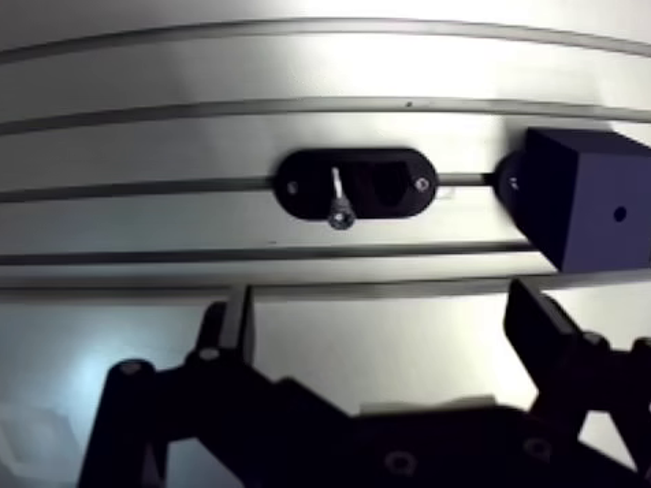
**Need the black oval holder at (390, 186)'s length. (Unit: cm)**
Somewhere around 10.6 centimeters.

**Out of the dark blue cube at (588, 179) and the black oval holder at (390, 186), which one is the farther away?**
The black oval holder, I'd say.

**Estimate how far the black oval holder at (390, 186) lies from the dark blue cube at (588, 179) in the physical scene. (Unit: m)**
I get 0.122 meters.

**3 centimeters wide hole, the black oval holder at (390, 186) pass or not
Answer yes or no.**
No.

